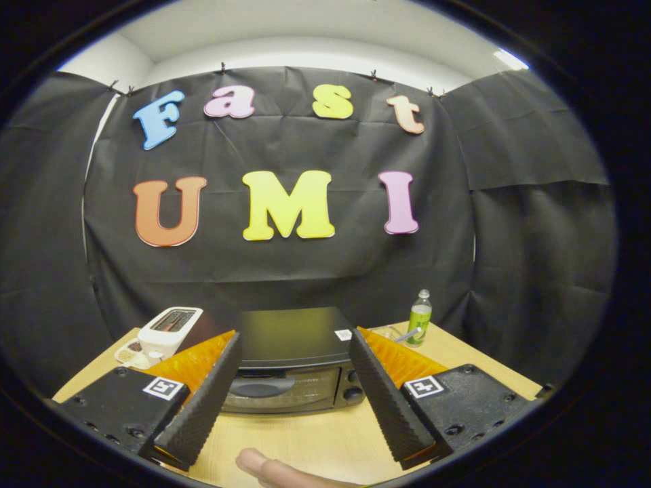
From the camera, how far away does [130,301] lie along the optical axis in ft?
1.93

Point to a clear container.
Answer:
[389,332]

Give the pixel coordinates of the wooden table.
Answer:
[318, 437]

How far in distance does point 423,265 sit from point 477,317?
0.49 meters

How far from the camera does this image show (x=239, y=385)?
21.9cm

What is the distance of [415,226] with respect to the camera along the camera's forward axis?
89.0 centimetres

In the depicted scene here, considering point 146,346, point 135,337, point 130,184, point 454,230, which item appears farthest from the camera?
point 454,230

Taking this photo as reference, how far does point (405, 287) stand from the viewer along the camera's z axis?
2.879ft

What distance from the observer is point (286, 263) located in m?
0.77

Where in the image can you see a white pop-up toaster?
(169, 330)

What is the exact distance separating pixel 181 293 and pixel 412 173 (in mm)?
1112

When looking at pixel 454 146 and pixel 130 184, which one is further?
pixel 454 146

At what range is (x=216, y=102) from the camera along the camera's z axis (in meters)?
0.73

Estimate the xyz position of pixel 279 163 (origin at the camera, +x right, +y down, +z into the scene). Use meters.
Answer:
(-0.173, -0.369, 0.817)

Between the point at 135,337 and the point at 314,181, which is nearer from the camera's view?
the point at 135,337

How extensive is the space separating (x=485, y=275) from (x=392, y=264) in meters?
0.54

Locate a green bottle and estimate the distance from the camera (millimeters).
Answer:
(420, 317), 522 millimeters

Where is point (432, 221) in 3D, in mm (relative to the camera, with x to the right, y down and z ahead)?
(495, -118, 932)

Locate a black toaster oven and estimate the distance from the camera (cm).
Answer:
[291,356], 28.1 cm

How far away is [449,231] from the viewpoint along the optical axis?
947 millimetres

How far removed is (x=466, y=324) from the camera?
948 millimetres

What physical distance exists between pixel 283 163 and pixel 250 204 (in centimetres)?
23.7
